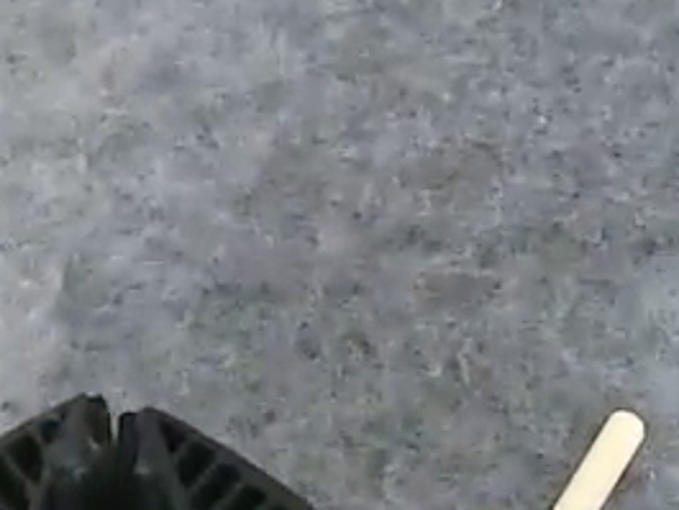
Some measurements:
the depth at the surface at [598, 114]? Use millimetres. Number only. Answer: 203
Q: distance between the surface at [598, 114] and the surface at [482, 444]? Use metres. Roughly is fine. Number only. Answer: 0.06
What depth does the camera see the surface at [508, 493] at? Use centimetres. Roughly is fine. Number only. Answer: 18
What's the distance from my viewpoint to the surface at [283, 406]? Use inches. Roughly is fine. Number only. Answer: 7
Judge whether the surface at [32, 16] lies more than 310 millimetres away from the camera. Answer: No.
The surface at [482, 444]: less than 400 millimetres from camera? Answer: Yes.
